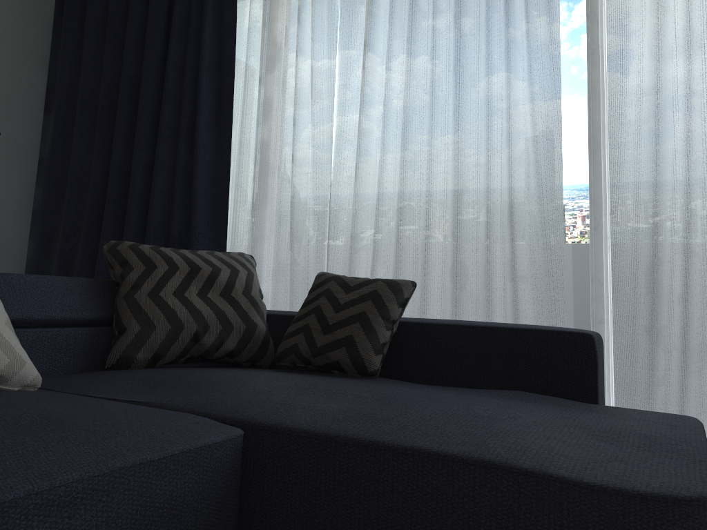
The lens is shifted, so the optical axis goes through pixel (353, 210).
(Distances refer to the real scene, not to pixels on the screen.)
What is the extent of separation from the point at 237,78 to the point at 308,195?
85cm

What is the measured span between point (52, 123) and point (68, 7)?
2.61ft

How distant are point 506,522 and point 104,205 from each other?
10.8 ft

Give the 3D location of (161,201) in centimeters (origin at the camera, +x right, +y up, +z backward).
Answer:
(-109, 5, -345)

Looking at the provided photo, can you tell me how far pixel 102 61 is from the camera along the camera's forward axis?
155 inches

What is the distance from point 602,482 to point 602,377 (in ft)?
3.01

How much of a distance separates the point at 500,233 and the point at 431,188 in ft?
1.22

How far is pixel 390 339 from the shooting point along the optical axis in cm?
198

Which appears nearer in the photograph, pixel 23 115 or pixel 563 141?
pixel 563 141

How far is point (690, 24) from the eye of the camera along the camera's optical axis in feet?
7.65

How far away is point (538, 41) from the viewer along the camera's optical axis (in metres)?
2.68

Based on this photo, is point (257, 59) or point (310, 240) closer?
point (310, 240)

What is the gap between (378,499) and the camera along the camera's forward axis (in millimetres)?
1141

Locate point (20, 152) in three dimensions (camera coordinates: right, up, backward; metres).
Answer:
(-2.15, 0.38, -3.93)

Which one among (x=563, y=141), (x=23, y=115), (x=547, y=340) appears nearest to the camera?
(x=547, y=340)

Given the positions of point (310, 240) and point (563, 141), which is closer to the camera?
point (563, 141)

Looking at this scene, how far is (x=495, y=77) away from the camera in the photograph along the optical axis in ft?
8.99

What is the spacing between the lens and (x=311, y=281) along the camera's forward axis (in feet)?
9.97

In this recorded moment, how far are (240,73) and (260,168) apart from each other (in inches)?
24.4

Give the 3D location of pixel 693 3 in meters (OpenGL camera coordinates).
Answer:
(1.31, 0.80, -2.35)

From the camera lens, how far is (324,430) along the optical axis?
1.23 metres

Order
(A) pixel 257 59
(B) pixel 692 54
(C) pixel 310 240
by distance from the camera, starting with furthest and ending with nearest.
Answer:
(A) pixel 257 59
(C) pixel 310 240
(B) pixel 692 54

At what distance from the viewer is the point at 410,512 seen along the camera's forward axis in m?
1.11
